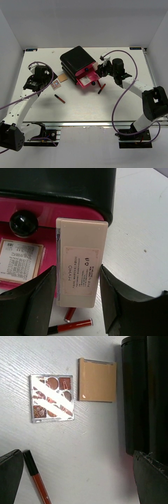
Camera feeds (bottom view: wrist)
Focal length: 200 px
Q1. Are the gripper and the tan square at (97, 380) aligned to within 4 cm? Return a boolean.
A1. False

Q2. Please report the left/right offset of the patterned palette at (52, 397) from the gripper. Answer in cm.
A2. 5 cm left

Q3. After a 4.1 cm push forward along its pointing axis, is the end effector still shy of the slim red tube at (37, 480)? Return a boolean.
A3. True

Q4. Is the slim red tube at (37, 480) left or right of the robot hand?
A4. Left

Q5. how far forward along the tool axis is the patterned palette at (52, 397) relative to the finger tips
Answer in cm.
A5. About 15 cm

